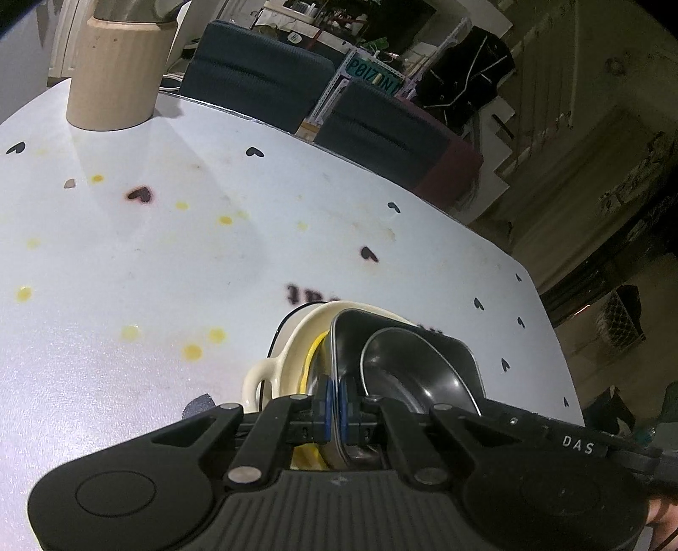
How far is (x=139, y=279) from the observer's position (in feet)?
0.736

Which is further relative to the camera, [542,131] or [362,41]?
[542,131]

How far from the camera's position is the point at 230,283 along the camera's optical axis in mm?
272

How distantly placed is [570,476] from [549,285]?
9.523 feet

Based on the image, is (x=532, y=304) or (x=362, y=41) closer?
(x=532, y=304)

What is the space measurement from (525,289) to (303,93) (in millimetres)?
776

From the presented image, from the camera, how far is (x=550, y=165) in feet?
6.448

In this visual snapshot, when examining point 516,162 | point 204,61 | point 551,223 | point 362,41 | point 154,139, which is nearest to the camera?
point 154,139

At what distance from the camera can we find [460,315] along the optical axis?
1.490ft

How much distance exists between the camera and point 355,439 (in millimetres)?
102

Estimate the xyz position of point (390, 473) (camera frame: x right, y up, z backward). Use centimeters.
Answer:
(1.1, -3.5, -6.2)

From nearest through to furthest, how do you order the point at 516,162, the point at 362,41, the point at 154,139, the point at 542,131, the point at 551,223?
the point at 154,139 < the point at 362,41 < the point at 542,131 < the point at 516,162 < the point at 551,223

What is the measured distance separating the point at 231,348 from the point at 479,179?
2350mm

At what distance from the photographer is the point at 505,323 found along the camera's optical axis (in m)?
0.534

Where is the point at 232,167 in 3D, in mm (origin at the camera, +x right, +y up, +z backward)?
(-138, 183, -361)

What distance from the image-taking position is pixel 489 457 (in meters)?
0.063

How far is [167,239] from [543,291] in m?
2.901

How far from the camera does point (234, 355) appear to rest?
240 mm

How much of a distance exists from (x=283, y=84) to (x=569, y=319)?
256.3 cm

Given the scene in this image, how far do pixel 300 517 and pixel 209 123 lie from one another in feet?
1.660

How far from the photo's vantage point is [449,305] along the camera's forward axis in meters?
0.451

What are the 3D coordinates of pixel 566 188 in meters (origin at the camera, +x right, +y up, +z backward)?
(2.063, 1.110, -2.177)

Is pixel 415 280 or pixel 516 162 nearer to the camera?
pixel 415 280
